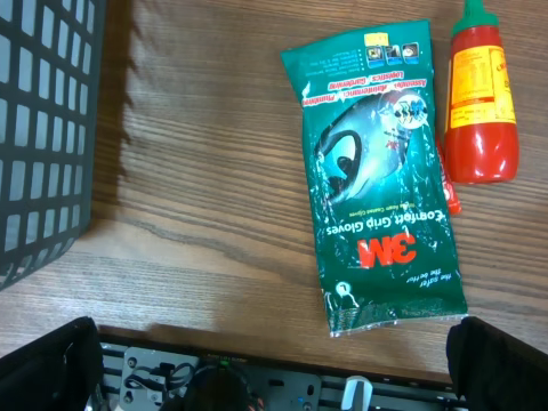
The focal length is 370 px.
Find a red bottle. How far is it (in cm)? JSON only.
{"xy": [481, 133], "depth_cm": 32.3}
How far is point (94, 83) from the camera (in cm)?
35.1
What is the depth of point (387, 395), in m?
0.375
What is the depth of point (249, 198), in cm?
38.4
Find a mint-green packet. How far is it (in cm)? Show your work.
Position in the image: (360, 73)
Endpoints: (354, 31), (400, 319)
Size in pixels = √((400 - 354)² + (319 - 31)²) = 292 px
Actual size ≈ 28.2 cm
Depth = focal length × actual size / size in pixels = 370 × 28.2 / 292 = 35.7 cm
